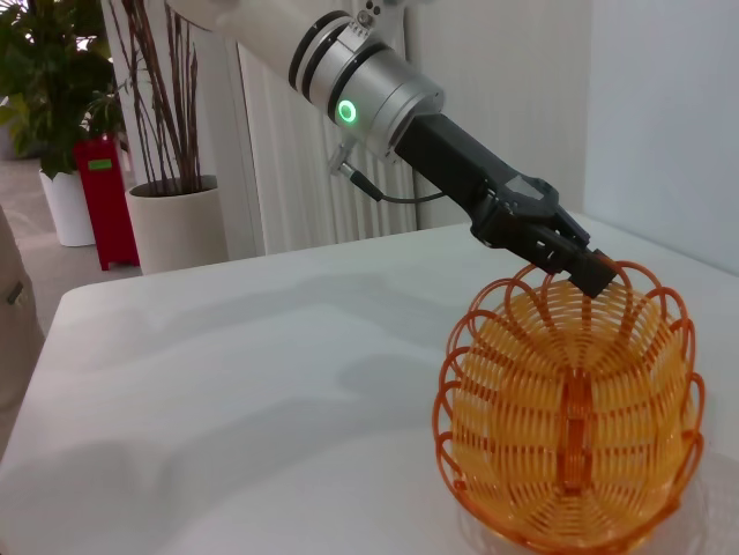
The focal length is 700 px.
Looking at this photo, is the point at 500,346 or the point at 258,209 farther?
the point at 258,209

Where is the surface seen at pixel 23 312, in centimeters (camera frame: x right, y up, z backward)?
(-56.0, -5.4, -111.9)

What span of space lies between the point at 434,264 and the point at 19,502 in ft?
1.405

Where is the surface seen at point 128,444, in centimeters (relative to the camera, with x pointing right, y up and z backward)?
(-15.4, -10.3, -43.8)

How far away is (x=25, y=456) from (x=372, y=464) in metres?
0.218

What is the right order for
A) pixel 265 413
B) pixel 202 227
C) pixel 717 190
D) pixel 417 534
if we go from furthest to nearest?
pixel 202 227 > pixel 717 190 > pixel 265 413 > pixel 417 534

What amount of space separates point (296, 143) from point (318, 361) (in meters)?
1.286

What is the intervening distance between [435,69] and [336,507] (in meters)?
1.303

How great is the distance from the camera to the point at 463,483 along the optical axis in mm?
346

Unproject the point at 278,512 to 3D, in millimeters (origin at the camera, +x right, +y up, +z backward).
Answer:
(-51, -121, -364)

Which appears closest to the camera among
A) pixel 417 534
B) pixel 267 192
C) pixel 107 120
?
pixel 417 534

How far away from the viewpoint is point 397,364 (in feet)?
1.661

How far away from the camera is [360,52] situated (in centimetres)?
41.7

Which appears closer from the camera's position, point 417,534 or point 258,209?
point 417,534

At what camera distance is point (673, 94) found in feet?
2.130

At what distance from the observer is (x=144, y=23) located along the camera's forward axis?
243.1 cm

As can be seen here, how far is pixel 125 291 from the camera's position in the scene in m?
0.707

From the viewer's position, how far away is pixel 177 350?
0.563 metres

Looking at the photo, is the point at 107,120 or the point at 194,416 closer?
the point at 194,416

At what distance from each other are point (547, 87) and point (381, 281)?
0.591 m

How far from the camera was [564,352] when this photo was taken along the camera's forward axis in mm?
391

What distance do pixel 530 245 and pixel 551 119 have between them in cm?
78.4

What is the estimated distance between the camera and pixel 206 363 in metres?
0.536
